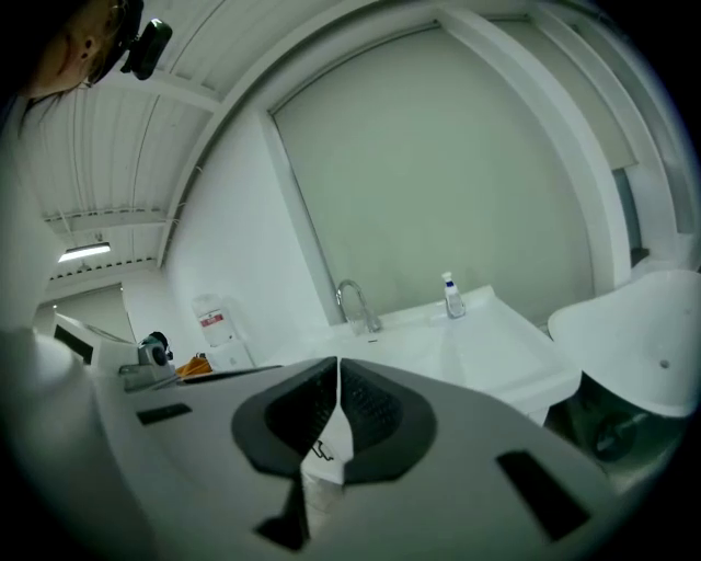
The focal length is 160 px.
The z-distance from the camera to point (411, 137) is 25.2 in.
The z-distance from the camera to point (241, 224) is 39.4 in.
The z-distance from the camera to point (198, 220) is 50.1 in.
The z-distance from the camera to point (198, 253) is 53.3 in.
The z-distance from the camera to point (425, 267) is 29.3 in.
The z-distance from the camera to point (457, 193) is 24.3 in.
